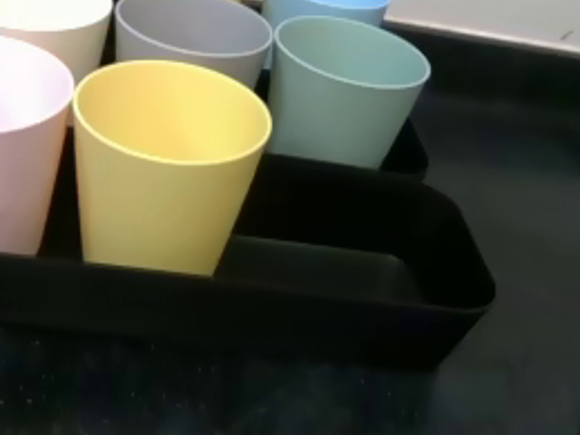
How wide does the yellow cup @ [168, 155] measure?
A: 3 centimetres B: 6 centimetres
B: 6 centimetres
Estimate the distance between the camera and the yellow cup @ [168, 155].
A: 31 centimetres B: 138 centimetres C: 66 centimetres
A: 31 centimetres
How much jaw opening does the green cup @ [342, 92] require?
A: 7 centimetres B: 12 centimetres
A: 7 centimetres
